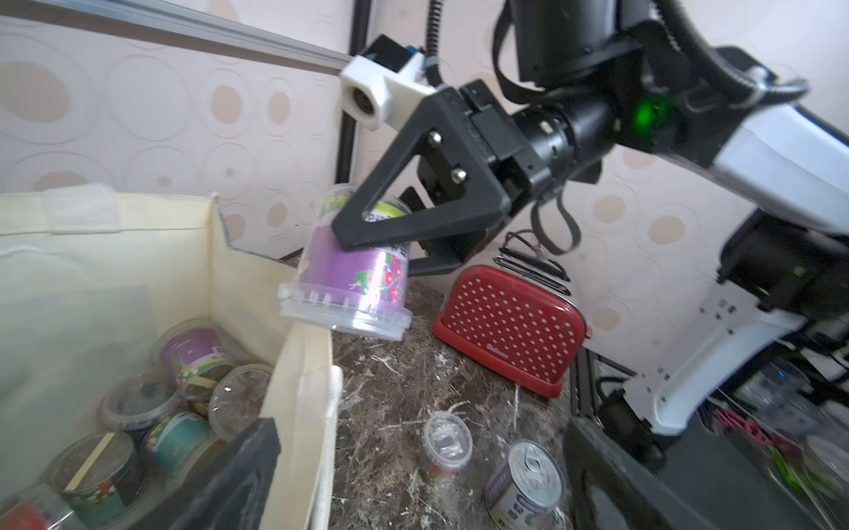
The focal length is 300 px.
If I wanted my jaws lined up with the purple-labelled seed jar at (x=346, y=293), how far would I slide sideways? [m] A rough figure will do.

Left by 0.03 m.

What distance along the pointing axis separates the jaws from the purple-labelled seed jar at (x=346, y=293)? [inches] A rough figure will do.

Roughly 2 in.

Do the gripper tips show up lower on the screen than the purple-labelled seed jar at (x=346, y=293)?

Yes.

